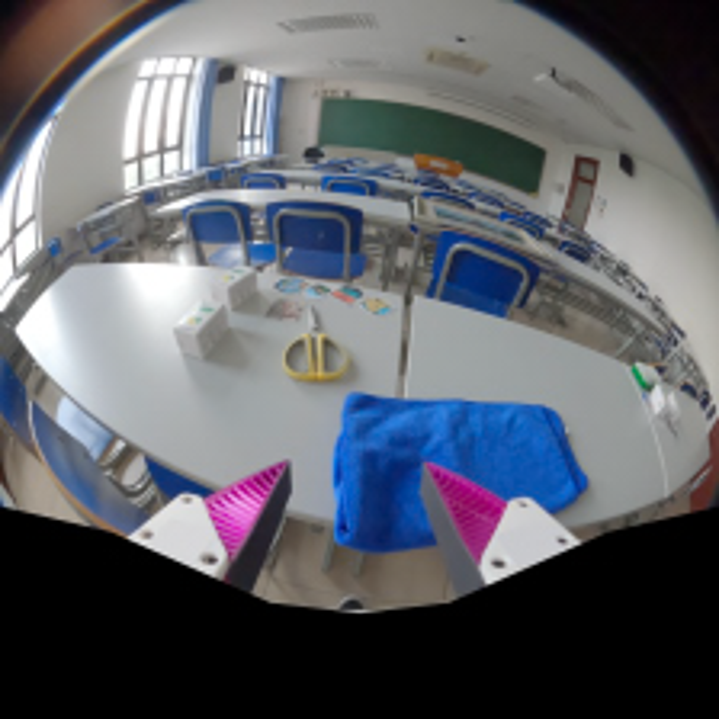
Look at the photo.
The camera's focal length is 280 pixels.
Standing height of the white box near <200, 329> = 4.4 centimetres
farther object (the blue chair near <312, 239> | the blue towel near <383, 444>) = the blue chair
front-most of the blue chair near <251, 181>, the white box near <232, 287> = the white box
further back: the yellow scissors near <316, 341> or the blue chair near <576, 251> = the blue chair
